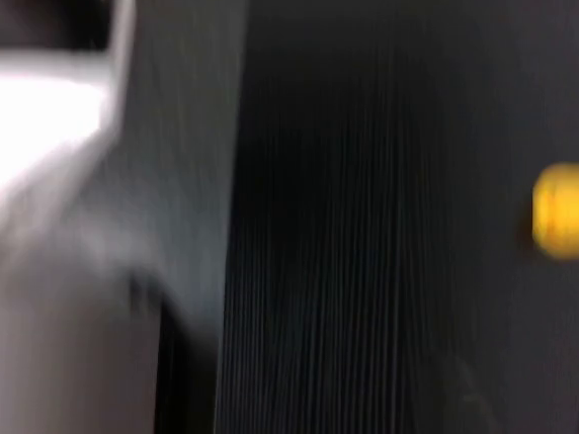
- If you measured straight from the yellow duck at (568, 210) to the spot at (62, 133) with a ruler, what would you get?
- 39 centimetres
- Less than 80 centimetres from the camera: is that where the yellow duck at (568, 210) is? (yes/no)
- yes
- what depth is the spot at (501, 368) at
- 44 centimetres
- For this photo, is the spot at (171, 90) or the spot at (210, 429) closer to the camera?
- the spot at (210, 429)
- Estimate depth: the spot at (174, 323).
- 44 centimetres
